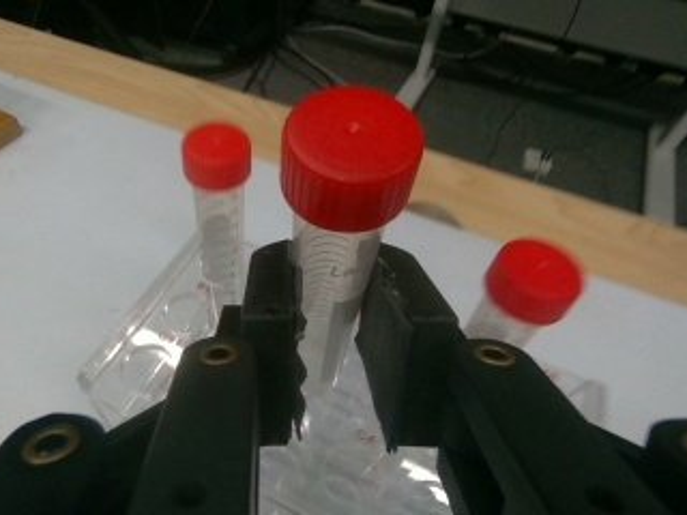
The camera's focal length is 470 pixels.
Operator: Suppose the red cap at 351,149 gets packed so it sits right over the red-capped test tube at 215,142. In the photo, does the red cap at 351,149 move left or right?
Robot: left
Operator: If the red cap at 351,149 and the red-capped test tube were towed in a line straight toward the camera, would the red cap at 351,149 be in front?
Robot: yes
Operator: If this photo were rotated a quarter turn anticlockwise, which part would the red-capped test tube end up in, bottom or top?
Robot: bottom
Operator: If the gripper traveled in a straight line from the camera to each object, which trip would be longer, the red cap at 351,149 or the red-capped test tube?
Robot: the red-capped test tube
